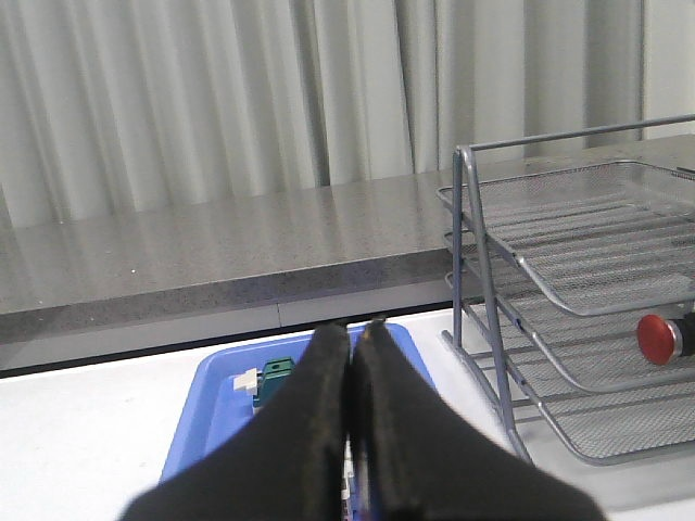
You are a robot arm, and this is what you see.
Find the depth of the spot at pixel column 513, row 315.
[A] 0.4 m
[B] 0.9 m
[A] 0.4 m

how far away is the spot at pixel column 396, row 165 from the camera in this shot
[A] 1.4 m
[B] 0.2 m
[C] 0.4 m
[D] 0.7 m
[A] 1.4 m

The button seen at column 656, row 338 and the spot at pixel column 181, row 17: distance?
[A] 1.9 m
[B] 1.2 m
[B] 1.2 m

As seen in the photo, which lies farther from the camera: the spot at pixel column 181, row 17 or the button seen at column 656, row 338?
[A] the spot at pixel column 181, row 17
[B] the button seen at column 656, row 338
[A] the spot at pixel column 181, row 17

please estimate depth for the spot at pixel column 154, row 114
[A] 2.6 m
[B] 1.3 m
[B] 1.3 m

